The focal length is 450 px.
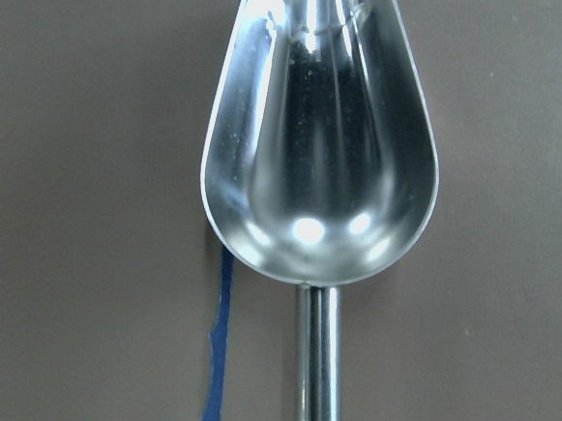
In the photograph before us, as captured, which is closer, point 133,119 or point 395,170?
point 395,170

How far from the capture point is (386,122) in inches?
8.57

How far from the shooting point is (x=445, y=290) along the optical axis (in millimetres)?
221

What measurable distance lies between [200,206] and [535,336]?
0.178 m

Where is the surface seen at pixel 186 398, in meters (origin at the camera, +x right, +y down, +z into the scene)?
(-0.049, 0.096, 0.231)

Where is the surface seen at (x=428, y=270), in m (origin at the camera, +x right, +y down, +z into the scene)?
(0.073, 0.030, 0.222)

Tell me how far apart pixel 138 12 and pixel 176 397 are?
20.3 centimetres

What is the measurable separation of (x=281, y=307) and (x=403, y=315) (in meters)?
0.061

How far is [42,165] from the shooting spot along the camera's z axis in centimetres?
24.1

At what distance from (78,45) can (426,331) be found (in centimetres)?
23.5

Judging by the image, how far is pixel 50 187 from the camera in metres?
0.240

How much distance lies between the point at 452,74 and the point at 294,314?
0.474 ft

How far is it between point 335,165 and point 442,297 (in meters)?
0.085

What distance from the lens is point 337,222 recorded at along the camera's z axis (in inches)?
8.47

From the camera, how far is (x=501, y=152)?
0.220 m

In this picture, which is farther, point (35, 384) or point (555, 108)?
point (35, 384)

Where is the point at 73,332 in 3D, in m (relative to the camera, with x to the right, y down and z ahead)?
(-0.109, 0.064, 0.238)

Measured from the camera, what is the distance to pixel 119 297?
9.29 inches

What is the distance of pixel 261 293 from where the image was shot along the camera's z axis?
22.9 cm

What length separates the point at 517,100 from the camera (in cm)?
21.9
